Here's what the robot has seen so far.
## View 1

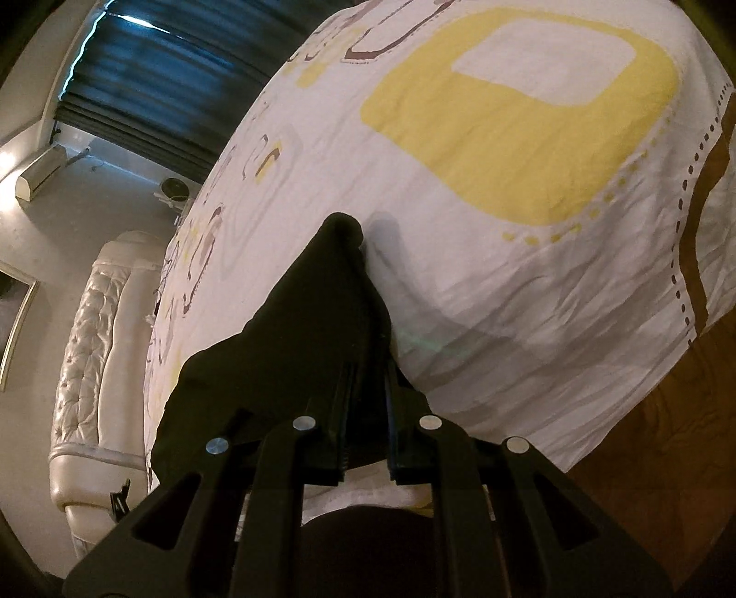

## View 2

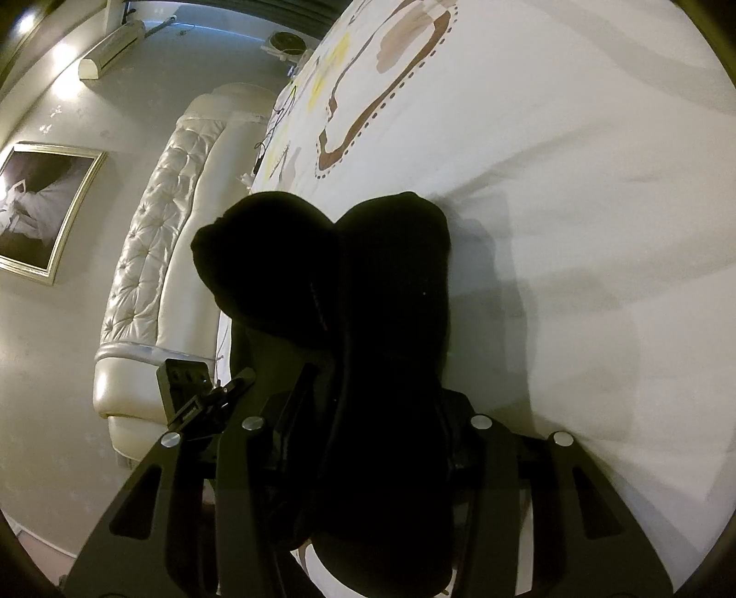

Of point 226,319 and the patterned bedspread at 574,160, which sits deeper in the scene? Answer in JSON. {"answer": "point 226,319"}
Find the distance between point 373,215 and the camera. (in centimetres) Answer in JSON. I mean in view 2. {"answer_cm": 11.5}
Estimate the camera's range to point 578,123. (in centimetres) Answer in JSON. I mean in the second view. {"answer_cm": 6.4}
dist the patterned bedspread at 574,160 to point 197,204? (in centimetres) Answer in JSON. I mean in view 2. {"answer_cm": 128.9}
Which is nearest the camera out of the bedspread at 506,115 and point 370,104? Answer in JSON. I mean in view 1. {"answer": "bedspread at 506,115"}
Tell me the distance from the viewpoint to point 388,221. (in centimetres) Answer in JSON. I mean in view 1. {"answer_cm": 15.3}
